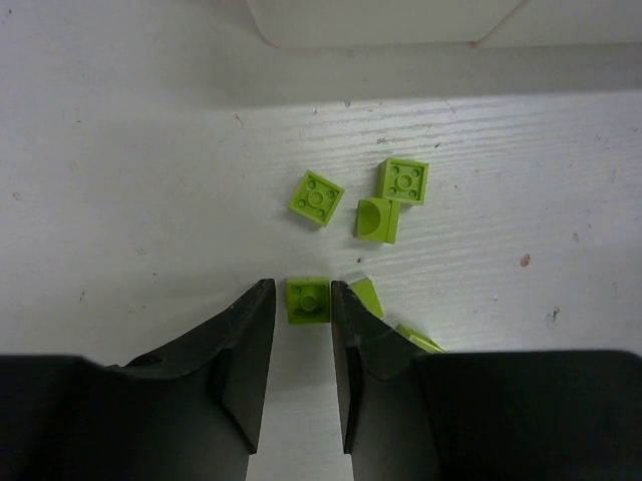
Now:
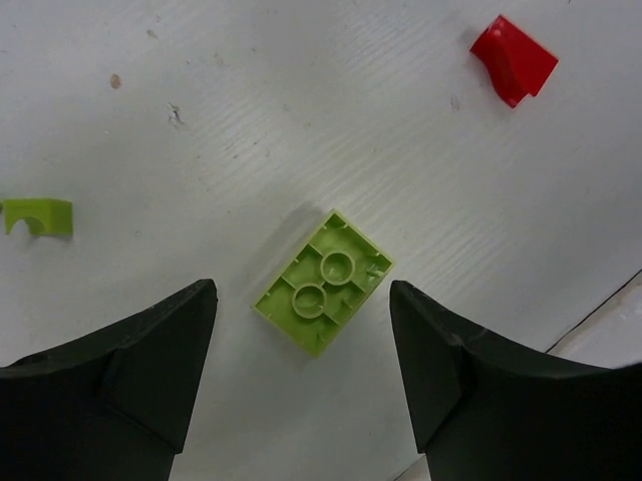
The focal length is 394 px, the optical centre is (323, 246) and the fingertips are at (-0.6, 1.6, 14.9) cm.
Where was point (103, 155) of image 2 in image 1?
[480, 315]
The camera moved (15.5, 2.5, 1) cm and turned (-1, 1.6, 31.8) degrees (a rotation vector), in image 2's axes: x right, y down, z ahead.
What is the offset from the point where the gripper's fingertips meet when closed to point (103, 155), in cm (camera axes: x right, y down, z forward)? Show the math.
Same point in image 1: (480, 315)
Lens distortion: small
Without the rotation = (480, 315) rotated by (1, -1.6, -31.8) degrees = (478, 219)
Disparity in x = 478 - 103 = 375 px
Pixels from centre = 478 - 323 = 155 px
Depth = (focal length * move right - pixels from centre * move ahead) / disparity = (394 * 15.5 - 155 * 1) / 375 = (6107 - 155) / 375 = 5952 / 375 = 15.9 cm
Right of the camera = (x - centre x) * depth / focal length = (103 - 323) * 15.9 / 394 = -8.9 cm
Down from the camera = (y - centre y) * depth / focal length = (155 - 246) * 15.9 / 394 = -3.7 cm
From the fingertips = (right, down, depth) - fingertips = (-8.9, -3.7, 15.9) - (-0.6, 1.6, 14.9) = (-8.3, -5.3, 1.0) cm
Between the fingers? no
